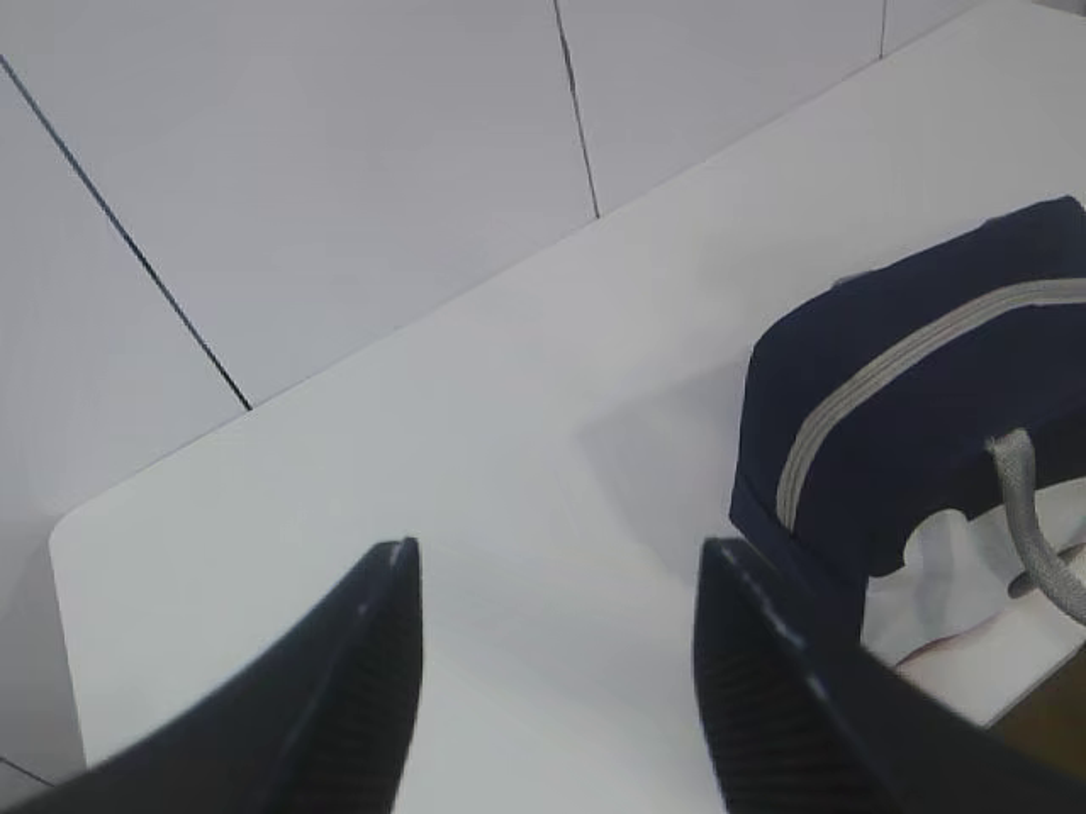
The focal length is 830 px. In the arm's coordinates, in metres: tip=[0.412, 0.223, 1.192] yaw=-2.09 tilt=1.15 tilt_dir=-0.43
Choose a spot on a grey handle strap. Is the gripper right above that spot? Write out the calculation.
Grey handle strap: at (1012, 450)
Going straight down, the gripper lands: below the picture
Offset right in the picture ≈ 0.159 m
Offset up in the picture ≈ 0.170 m
Picture right, in the arm's axes = (cos(yaw), sin(yaw)) = (cos(-2.09), sin(-2.09)) = (-0.496, -0.868)
Picture up, in the arm's axes = (-sin(yaw), cos(yaw)) = (0.868, -0.496)
Move = offset right · picture right + offset up · picture up = 0.159 · (-0.496, -0.868) + 0.170 · (0.868, -0.496) = (0.069, -0.222) m
New position = tip + move = (0.412, 0.223) + (0.069, -0.222) = (0.481, 0.001) m
Distance to move = √(0.069² + (-0.222)²) = 0.232 m
Lined up (within 0.02 m)? 0.232 ≥ 0.02, so no
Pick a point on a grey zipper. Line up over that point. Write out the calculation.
Grey zipper: at (968, 317)
Going straight down, the gripper lands: below the picture
Offset right in the picture ≈ 0.158 m
Offset up in the picture ≈ 0.231 m
Picture right, in the arm's axes = (cos(yaw), sin(yaw)) = (cos(-2.09), sin(-2.09)) = (-0.496, -0.868)
Picture up, in the arm's axes = (-sin(yaw), cos(yaw)) = (0.868, -0.496)
Move = offset right · picture right + offset up · picture up = 0.158 · (-0.496, -0.868) + 0.231 · (0.868, -0.496) = (0.122, -0.252) m
New position = tip + move = (0.412, 0.223) + (0.122, -0.252) = (0.534, -0.029) m
Distance to move = √(0.122² + (-0.252)²) = 0.280 m
Lined up already (within 0.02 m)? 0.280 ≥ 0.02, so no
